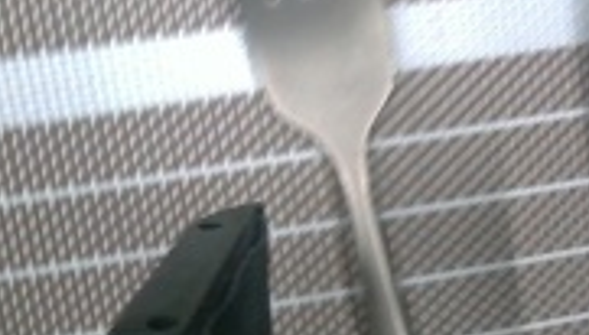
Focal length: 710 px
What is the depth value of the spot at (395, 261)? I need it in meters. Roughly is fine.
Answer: Around 0.13 m.
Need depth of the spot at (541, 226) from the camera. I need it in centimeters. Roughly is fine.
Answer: That's 13 cm.
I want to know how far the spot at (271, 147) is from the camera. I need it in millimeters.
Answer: Approximately 126 mm.
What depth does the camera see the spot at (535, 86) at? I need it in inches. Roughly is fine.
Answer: 5 in.
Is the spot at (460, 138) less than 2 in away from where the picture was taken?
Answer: No.
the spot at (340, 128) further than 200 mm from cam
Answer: No.
